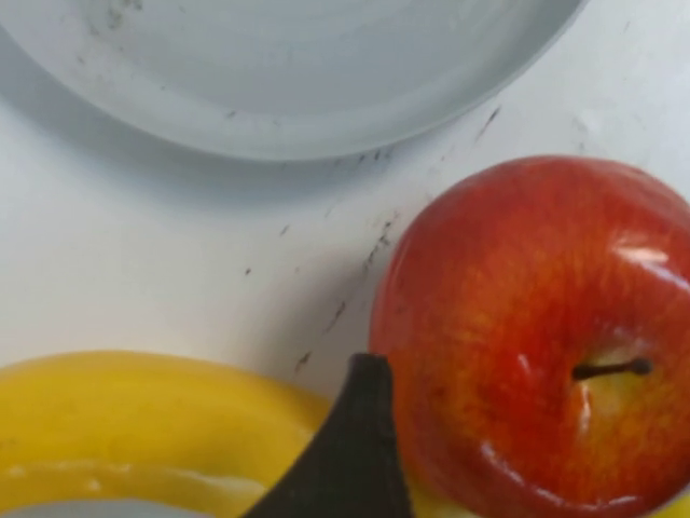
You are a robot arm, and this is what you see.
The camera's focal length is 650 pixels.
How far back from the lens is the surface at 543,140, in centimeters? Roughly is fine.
19 centimeters

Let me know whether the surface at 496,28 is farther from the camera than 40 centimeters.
no

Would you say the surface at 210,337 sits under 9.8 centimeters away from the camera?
no

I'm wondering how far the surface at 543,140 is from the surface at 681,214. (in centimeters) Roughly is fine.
6 centimeters

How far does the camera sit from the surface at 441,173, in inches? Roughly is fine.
7 inches

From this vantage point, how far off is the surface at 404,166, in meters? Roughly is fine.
0.19 meters

